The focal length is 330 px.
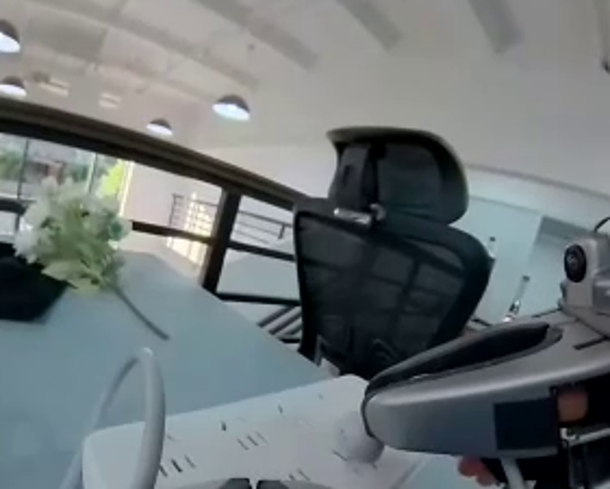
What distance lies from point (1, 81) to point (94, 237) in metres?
6.481

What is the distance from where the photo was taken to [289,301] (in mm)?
1354

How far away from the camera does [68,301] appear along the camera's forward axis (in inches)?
10.87

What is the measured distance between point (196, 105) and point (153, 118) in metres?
0.894

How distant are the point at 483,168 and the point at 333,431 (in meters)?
3.997

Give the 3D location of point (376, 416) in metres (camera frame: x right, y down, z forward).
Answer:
(0.032, 0.070, 0.125)

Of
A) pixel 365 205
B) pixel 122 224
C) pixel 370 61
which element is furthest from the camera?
pixel 370 61

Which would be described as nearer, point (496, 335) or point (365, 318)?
point (496, 335)

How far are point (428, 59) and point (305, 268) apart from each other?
4296mm

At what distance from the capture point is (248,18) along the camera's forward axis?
4234mm

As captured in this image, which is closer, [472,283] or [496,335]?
[496,335]

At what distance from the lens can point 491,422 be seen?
0.327ft

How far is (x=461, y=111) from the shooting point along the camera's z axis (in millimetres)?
3731

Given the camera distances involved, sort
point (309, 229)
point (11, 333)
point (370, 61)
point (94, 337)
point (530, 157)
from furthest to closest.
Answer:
point (370, 61)
point (530, 157)
point (309, 229)
point (94, 337)
point (11, 333)

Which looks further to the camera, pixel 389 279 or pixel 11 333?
pixel 389 279

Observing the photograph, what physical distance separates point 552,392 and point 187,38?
6.013 m

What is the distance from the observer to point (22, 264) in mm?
279

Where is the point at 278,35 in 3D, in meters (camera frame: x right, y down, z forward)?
(-0.288, -3.008, 4.515)

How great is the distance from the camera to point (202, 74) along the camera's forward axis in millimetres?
5563

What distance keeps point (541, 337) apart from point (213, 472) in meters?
0.154

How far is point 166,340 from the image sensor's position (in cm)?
27.6

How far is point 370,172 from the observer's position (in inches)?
26.12

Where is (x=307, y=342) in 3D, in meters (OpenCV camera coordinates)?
(0.011, 0.280, 0.919)
